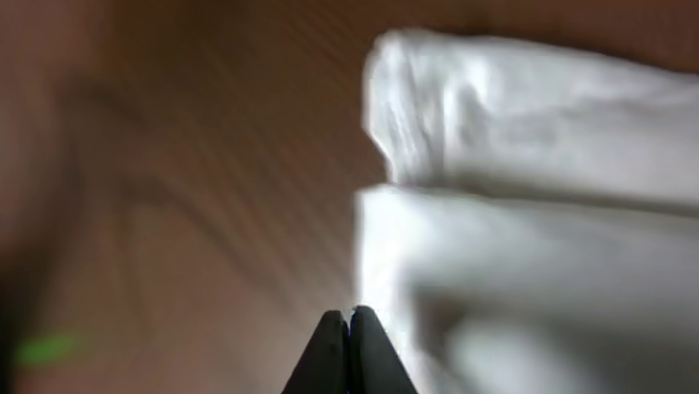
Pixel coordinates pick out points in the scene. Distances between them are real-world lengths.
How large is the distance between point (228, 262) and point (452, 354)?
0.10m

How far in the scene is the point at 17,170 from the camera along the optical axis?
29.1cm

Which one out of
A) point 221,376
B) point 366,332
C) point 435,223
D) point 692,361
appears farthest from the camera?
point 221,376

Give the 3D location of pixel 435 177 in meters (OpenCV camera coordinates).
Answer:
(0.027, -0.006, 0.148)

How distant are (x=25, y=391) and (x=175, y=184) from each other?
0.16 metres

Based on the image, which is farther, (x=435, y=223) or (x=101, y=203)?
(x=101, y=203)

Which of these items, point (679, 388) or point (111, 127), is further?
point (111, 127)

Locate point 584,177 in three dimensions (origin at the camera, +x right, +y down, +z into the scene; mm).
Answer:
(64, -5, 127)

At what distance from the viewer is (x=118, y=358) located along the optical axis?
226 millimetres

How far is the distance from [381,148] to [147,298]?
0.447ft

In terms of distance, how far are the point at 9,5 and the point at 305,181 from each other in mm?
295

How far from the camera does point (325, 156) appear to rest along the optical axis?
0.567 ft

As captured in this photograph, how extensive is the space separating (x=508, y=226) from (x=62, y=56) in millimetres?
277

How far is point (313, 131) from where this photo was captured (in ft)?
0.58

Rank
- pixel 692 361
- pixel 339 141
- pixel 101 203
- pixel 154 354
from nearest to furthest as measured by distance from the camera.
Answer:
pixel 692 361 < pixel 339 141 < pixel 154 354 < pixel 101 203

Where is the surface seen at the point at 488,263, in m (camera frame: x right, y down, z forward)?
(0.041, 0.020, 0.138)

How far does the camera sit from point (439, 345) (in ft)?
0.47

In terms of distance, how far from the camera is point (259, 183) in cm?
18.8

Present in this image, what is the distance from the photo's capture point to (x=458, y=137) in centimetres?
14.4

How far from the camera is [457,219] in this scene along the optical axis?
14.3cm

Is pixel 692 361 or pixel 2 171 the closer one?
pixel 692 361

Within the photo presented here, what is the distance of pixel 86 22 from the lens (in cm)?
26.5

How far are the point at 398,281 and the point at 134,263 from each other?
0.460 ft
